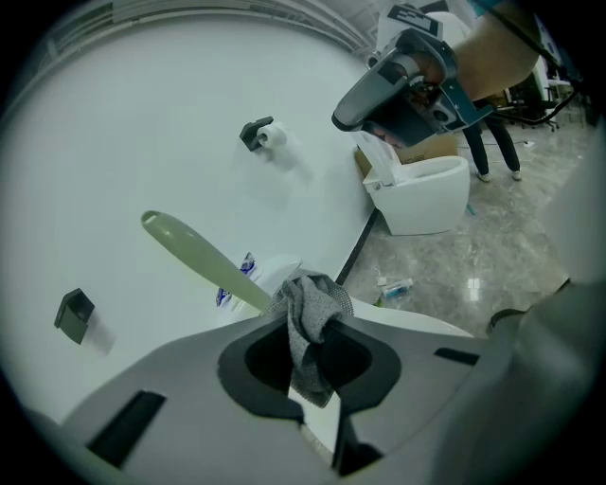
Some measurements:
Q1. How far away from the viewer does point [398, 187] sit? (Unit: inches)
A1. 29.7 inches from the camera.

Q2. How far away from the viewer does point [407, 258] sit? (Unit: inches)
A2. 32.8 inches from the camera.

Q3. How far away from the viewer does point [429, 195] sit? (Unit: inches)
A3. 26.6 inches from the camera.

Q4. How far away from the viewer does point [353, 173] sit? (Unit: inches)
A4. 44.6 inches from the camera.

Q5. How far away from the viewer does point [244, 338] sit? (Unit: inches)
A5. 2.6 inches from the camera.

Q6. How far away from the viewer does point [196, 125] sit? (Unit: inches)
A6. 17.5 inches from the camera.

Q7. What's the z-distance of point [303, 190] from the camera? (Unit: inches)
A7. Roughly 31.6 inches from the viewpoint.

